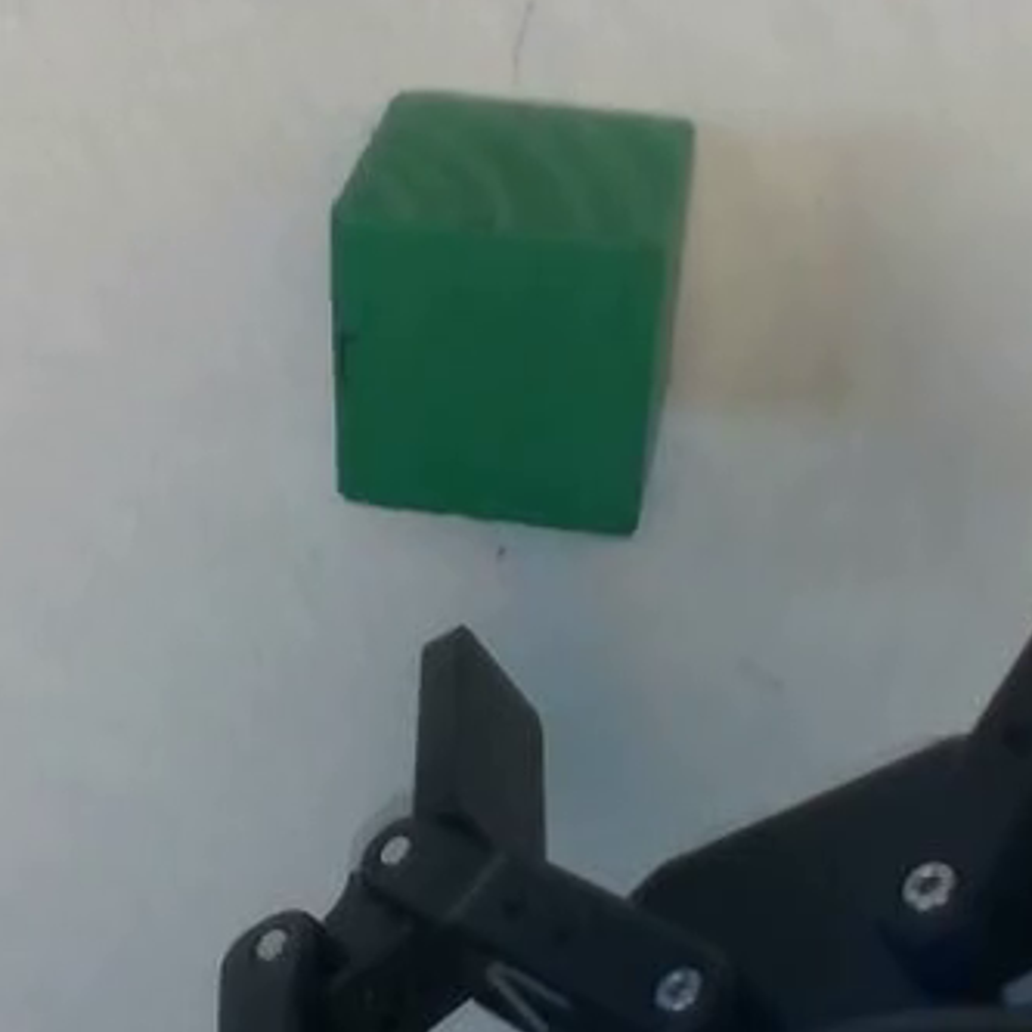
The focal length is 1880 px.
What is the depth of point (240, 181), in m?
0.323
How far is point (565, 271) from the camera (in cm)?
27.0
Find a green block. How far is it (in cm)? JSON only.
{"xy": [506, 308], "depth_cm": 27.5}
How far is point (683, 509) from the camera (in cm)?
34.9
